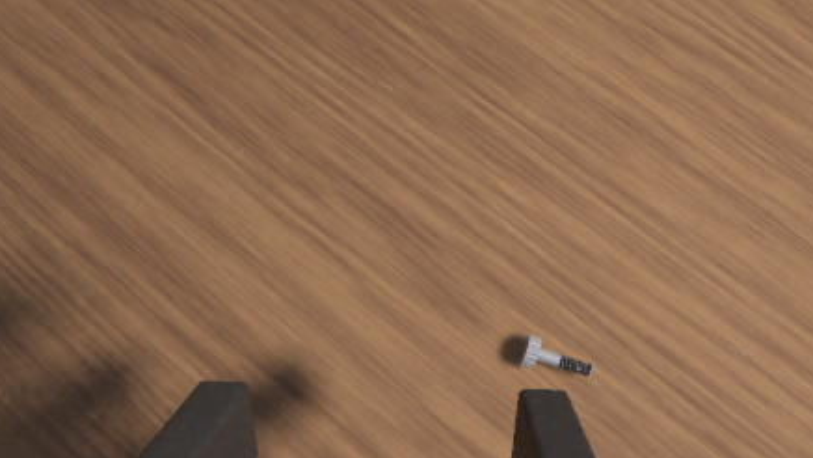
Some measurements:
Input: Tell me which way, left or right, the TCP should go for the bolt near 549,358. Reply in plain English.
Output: The lateral correction needed for the bolt near 549,358 is to the right.
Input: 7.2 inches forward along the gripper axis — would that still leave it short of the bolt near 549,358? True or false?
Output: false
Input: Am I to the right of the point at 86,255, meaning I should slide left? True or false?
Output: true
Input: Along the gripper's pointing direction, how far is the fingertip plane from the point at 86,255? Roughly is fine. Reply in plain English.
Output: Along where the gripper points, the separation between its tips and the point at 86,255 is 13 centimeters.
